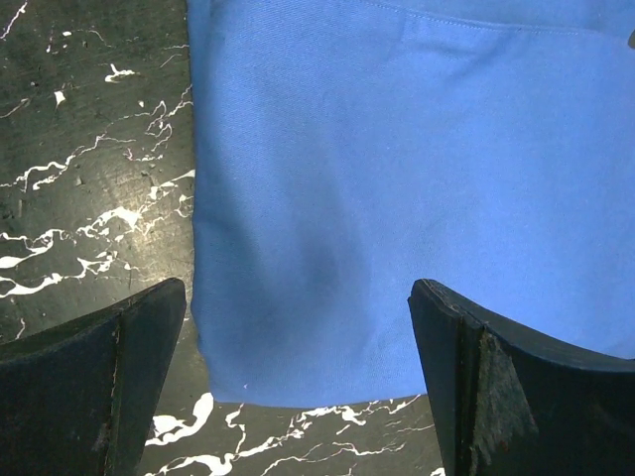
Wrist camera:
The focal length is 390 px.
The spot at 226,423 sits 268 millimeters from the camera.
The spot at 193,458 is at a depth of 268 millimeters.
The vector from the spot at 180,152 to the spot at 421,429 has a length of 266 millimeters.
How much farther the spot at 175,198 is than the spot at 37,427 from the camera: 167 millimeters.
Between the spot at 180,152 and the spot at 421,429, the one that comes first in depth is the spot at 180,152.
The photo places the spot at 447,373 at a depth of 109 millimeters.
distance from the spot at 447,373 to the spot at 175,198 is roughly 188 millimeters
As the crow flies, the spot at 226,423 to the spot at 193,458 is 33 millimeters.
